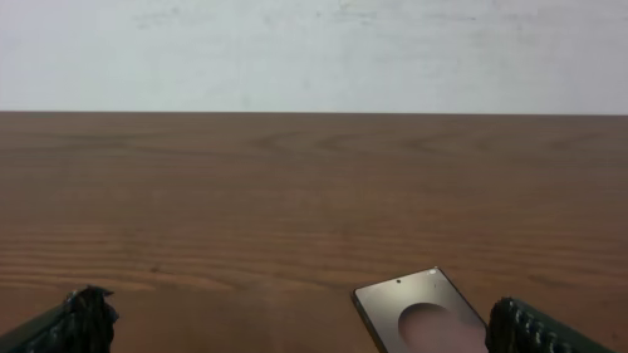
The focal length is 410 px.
What lateral correction lines the TCP up with the phone?
Options: left 89mm | right 89mm
Answer: right 89mm
In the direction the fingers point, how far is the phone ahead of the jaws?
Options: 139mm | 299mm
Answer: 139mm
